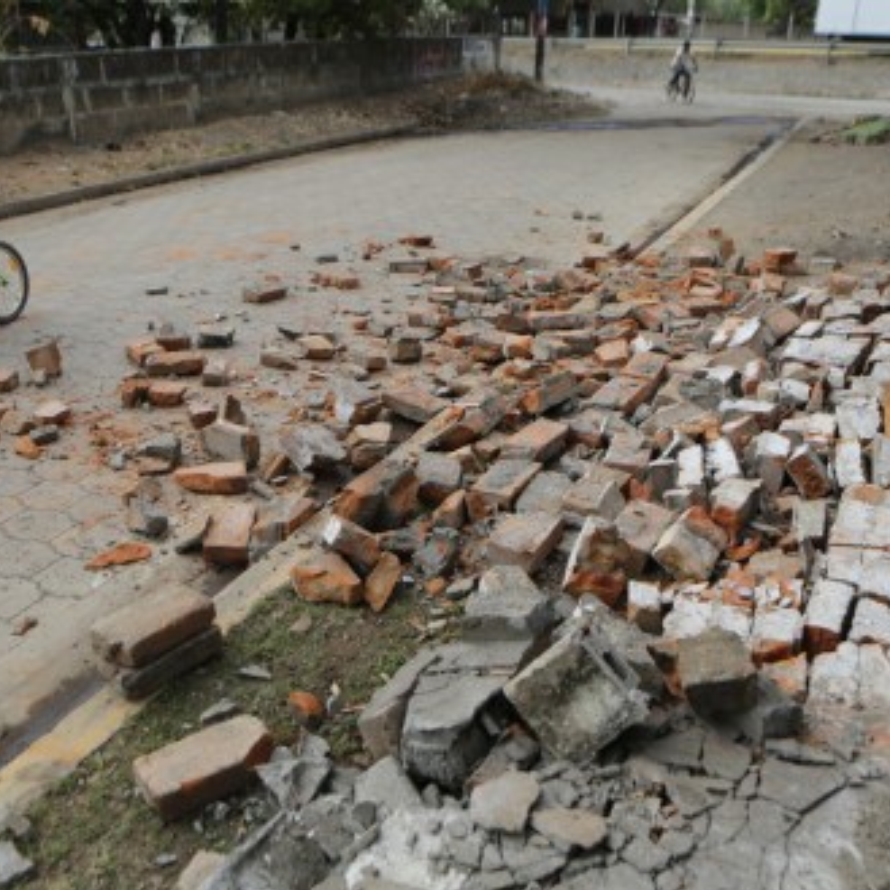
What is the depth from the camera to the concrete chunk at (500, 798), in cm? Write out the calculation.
Edge pixels: (468, 798), (539, 798)
Actual size across the line of sight ≈ 18.0 cm
Size in the image = 539 - 468 = 71 px
Focal length ≈ 910 px
Depth = focal length · actual size / size in the image = 910 · 18.0 / 71 = 230.7 cm
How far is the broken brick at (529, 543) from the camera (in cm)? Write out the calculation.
Edge pixels: (485, 540), (559, 540)
Actual size across the line of sight ≈ 29.6 cm
Size in the image = 559 - 485 = 74 px
Depth = focal length · actual size / size in the image = 910 · 29.6 / 74 = 364.0 cm
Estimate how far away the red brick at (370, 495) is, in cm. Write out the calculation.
Edge pixels: (333, 503), (417, 503)
Actual size across the line of sight ≈ 37.4 cm
Size in the image = 417 - 333 = 84 px
Depth = focal length · actual size / size in the image = 910 · 37.4 / 84 = 405.2 cm
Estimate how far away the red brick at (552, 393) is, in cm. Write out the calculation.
Edge pixels: (521, 406), (577, 378)
Actual size across the line of sight ≈ 34.5 cm
Size in the image = √((577 - 521)² + (406 - 378)²) = 63 px
Depth = focal length · actual size / size in the image = 910 · 34.5 / 63 = 498.3 cm
